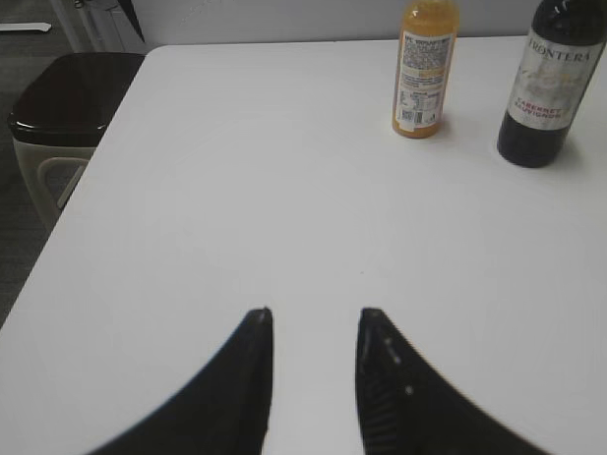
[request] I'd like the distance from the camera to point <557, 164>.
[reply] About 430 mm.
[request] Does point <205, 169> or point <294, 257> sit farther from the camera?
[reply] Point <205, 169>.
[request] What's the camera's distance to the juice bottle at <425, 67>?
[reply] About 402 mm.
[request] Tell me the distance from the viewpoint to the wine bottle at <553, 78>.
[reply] About 366 mm.
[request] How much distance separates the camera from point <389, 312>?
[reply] About 341 mm.
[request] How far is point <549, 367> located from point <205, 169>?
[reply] About 317 mm.
